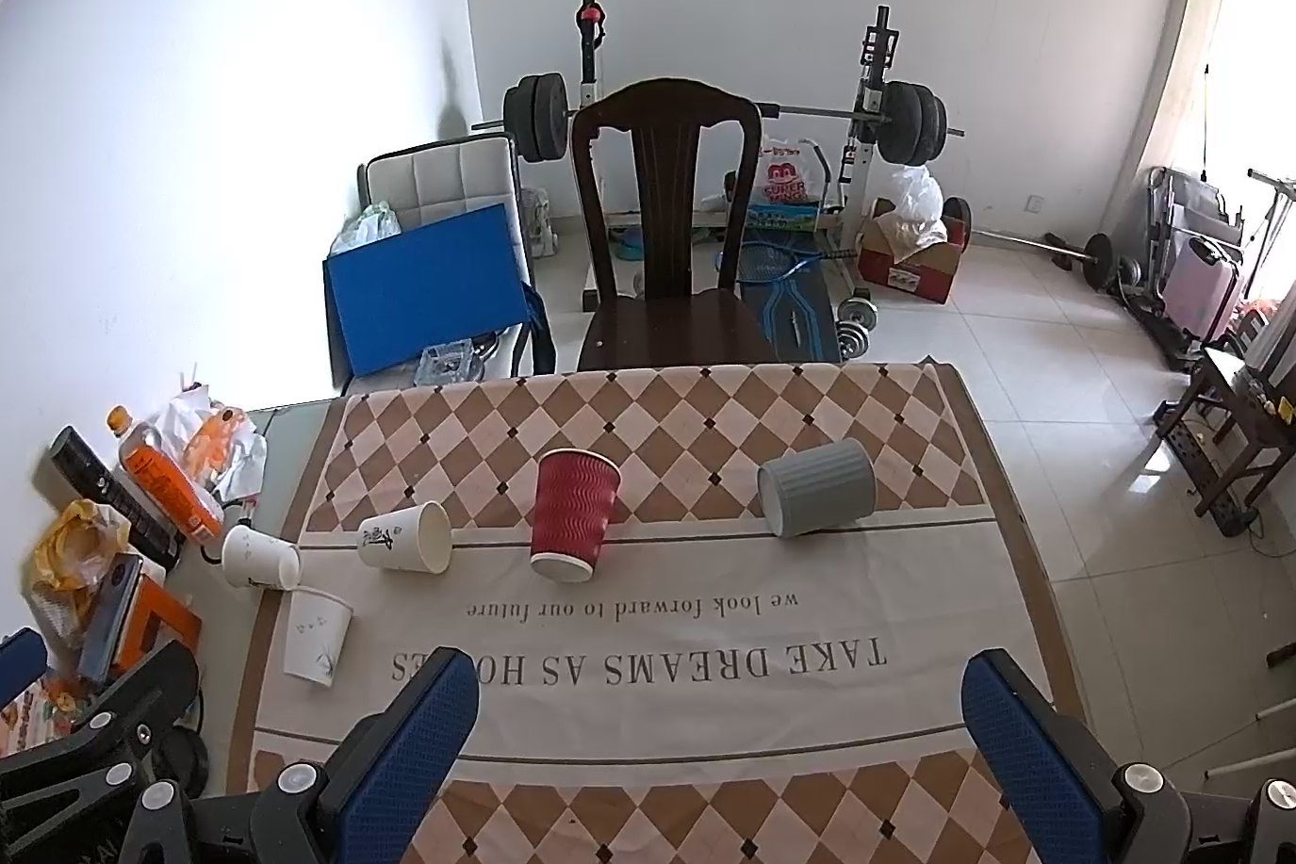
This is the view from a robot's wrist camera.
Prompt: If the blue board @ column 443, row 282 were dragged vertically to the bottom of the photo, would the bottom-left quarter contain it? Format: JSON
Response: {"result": "yes"}

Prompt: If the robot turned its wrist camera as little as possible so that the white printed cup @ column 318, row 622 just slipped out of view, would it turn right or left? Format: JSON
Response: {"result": "right"}

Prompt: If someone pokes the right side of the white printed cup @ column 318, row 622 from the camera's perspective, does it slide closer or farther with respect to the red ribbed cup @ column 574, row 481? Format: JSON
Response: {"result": "farther"}

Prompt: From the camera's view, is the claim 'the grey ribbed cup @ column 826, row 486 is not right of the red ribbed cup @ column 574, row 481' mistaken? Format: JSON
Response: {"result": "yes"}

